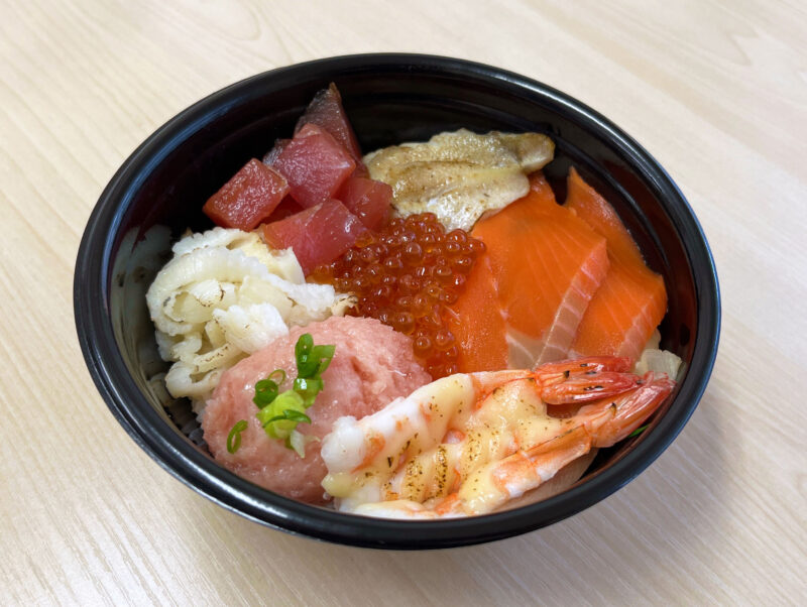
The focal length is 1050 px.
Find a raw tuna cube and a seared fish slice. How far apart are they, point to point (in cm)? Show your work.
Raw tuna cube: at (316, 233), depth: about 29.7 cm
Seared fish slice: at (459, 173), depth: about 31.6 cm
Difference across the image: about 4.6 cm
Depth difference = 31.6 - 29.7 = 1.9 cm
Straight-line distance = sqrt(difference across the image^2 + depth difference^2) = sqrt(4.6^2 + 1.9^2) = 5.0 cm
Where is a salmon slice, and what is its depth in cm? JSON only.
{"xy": [527, 284], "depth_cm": 29.8}
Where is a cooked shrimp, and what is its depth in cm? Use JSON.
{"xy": [482, 436], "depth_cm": 26.1}
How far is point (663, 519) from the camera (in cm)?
28.0
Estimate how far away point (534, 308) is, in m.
0.29
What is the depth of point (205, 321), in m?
0.28
